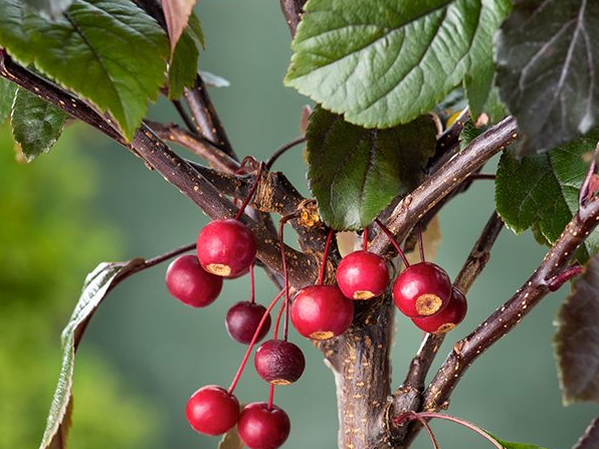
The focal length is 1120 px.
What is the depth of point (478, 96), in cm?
20.2
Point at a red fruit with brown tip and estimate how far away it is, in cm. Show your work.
Pixel: (321, 311)
Edge pixels: (289, 312), (353, 310)
Span in pixels = sqrt((353 - 289)**2 + (312 - 310)**2) = 64 px
Physical span ~ 1.4 cm
Distance from the camera = focal length * physical span / span in pixels = 1120 * 1.4 / 64 = 24.5 cm
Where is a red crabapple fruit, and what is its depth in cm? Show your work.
Pixel: (421, 289)
Edge pixels: (395, 304), (447, 275)
Span in pixels = sqrt((447 - 395)**2 + (304 - 275)**2) = 60 px
Physical span ~ 1.3 cm
Distance from the camera = focal length * physical span / span in pixels = 1120 * 1.3 / 60 = 24.3 cm
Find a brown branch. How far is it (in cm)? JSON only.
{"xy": [528, 289], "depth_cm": 23.3}
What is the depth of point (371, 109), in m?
0.20
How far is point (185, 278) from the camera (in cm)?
27.1
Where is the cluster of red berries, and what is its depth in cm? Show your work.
Pixel: (305, 315)
Edge pixels: (187, 403), (446, 273)
Span in pixels = sqrt((446 - 187)**2 + (403 - 273)**2) = 290 px
Physical span ~ 6.4 cm
Distance from the camera = focal length * physical span / span in pixels = 1120 * 6.4 / 290 = 24.7 cm
